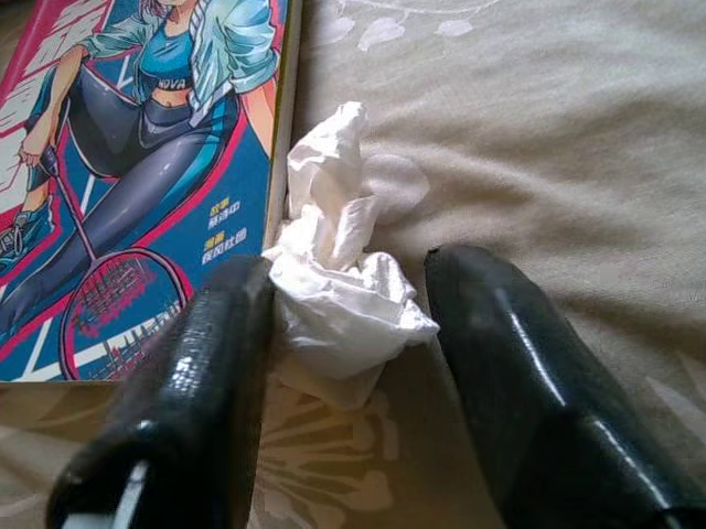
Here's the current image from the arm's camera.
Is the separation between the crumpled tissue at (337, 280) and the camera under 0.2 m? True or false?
true
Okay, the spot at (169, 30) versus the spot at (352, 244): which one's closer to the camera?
I'd say the spot at (352, 244).
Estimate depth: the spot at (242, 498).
I'd estimate 0.072 m.
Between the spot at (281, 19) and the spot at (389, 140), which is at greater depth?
The spot at (281, 19) is deeper.
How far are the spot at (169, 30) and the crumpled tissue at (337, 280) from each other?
Estimated: 0.121 m.
